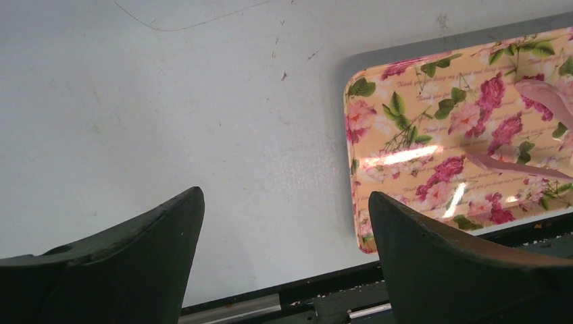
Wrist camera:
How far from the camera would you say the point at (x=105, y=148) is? Roughly 0.267 m.
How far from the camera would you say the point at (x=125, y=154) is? Roughly 0.272 m.
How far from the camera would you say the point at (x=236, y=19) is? Roughly 0.240 m.
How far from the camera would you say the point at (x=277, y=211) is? Roughly 0.318 m.
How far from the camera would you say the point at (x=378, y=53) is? Roughly 0.265 m.
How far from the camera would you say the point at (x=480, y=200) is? Roughly 0.345 m.
